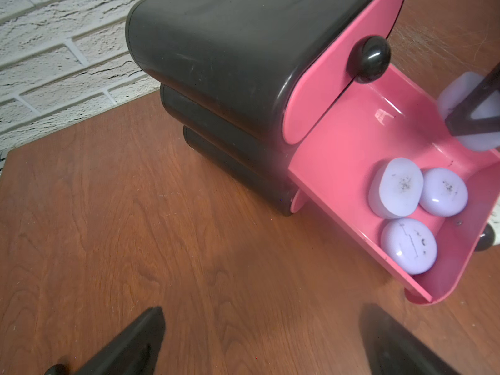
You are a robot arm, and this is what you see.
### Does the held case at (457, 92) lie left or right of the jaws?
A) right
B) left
A

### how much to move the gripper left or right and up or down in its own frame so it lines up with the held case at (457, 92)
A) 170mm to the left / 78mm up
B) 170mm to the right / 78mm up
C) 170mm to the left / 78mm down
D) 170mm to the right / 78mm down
B

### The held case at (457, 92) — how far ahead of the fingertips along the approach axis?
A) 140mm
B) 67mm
A

